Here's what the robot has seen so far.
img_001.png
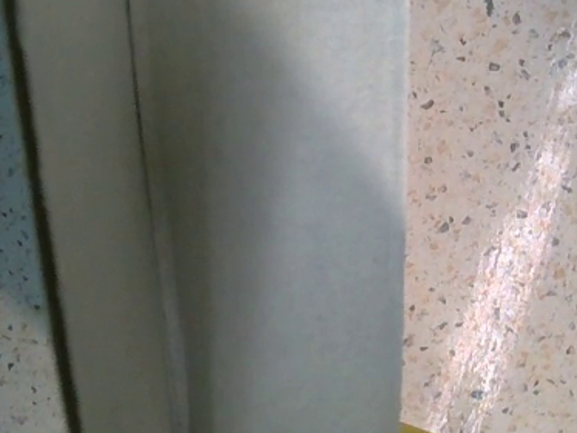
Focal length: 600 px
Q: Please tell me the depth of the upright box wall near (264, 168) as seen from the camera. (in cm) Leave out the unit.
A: 5.3
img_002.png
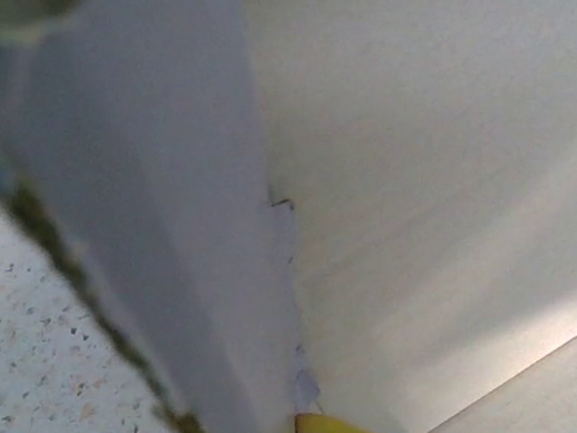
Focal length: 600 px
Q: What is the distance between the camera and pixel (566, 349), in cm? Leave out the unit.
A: 13.9
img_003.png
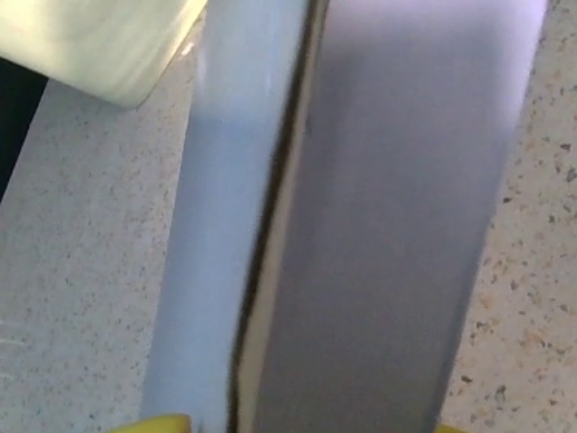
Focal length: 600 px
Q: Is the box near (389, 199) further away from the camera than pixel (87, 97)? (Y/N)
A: N
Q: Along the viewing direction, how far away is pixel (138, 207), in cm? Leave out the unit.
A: 36.1
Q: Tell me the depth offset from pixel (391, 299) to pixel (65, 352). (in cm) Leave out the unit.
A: 31.4
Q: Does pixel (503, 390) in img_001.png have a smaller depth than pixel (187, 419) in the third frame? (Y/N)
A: N
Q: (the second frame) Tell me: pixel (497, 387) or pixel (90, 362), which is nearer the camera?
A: pixel (497, 387)
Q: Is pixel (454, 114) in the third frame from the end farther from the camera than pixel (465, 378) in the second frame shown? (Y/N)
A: Y
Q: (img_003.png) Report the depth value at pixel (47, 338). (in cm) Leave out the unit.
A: 39.8
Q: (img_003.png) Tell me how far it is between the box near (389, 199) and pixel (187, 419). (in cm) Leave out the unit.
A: 4.8
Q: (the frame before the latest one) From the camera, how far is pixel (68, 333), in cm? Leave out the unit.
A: 17.9
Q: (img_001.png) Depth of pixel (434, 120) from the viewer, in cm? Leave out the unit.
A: 18.7
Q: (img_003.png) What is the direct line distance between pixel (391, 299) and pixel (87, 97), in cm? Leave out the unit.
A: 44.3
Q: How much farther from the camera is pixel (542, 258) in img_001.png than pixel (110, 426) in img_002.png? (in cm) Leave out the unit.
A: 3.7
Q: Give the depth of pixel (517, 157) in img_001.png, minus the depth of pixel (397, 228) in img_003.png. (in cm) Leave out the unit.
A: 12.8
